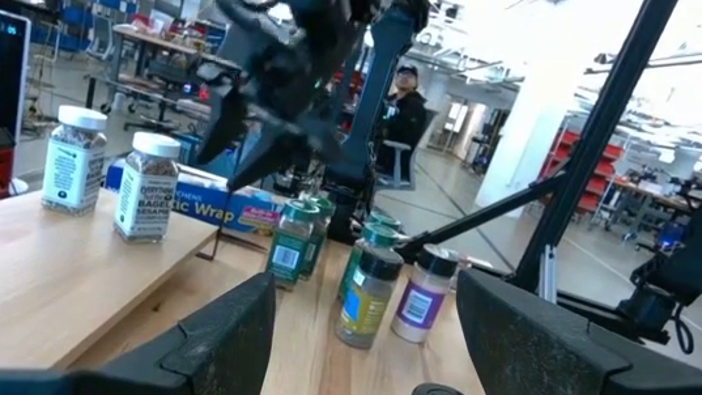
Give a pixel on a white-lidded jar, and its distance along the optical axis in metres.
(147, 183), 0.43 m
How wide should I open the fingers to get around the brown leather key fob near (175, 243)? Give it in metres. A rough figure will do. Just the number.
not in this picture
